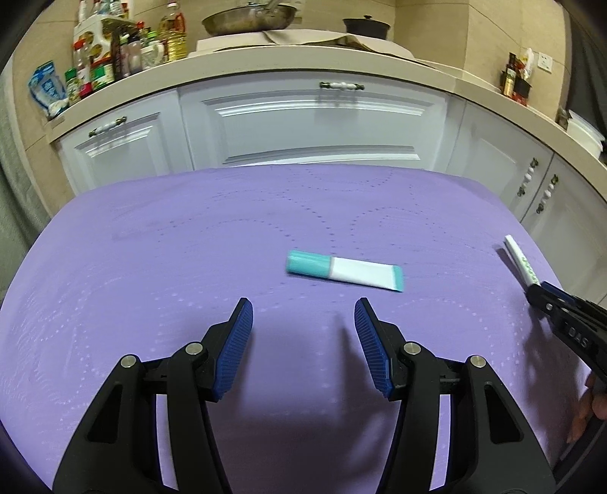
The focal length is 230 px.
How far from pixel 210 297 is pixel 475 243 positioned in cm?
25.7

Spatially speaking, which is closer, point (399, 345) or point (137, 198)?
point (399, 345)

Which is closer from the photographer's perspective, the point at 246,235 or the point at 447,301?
the point at 447,301

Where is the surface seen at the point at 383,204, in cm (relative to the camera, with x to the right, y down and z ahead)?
(8.4, -4.4, 24.2)

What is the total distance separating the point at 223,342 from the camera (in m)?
0.082

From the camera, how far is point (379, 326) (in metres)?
0.092

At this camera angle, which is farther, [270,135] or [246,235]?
[270,135]

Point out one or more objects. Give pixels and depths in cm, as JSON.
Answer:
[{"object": "white cabinets", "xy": [311, 125], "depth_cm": 56.2}, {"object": "teal-capped tube", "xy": [343, 271], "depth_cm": 16.8}, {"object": "cloth", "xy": [152, 243], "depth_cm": 19.5}]

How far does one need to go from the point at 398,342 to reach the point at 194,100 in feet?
1.950

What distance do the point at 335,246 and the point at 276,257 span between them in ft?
0.167

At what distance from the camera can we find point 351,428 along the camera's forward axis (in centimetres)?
10.0

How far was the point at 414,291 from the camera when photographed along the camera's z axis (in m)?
0.166

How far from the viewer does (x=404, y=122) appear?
61.0 cm

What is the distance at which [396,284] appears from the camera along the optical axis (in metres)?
0.168

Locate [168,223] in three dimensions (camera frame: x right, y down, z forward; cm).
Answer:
(-14.4, -2.4, 21.6)

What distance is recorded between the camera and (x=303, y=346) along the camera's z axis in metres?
0.137

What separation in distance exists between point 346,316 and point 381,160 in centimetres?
67.0

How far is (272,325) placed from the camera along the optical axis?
147 mm
